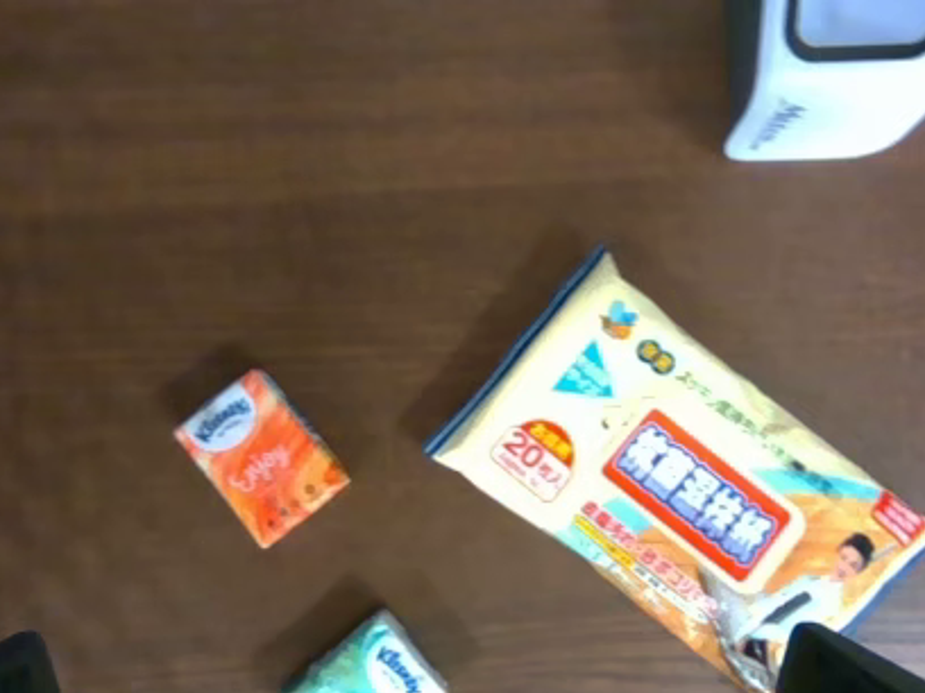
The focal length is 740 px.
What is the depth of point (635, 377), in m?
0.36
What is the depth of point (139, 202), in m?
0.40
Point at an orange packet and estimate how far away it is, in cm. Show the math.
Pixel: (264, 456)
Opposite edges: (215, 397), (308, 514)
Span in the image = √((308 - 215)² + (514 - 397)²) = 149 px
True span ≈ 7.4 cm
Distance from the camera = focal length · true span / span in the image = 740 · 7.4 / 149 = 36.8 cm
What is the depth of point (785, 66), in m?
0.33
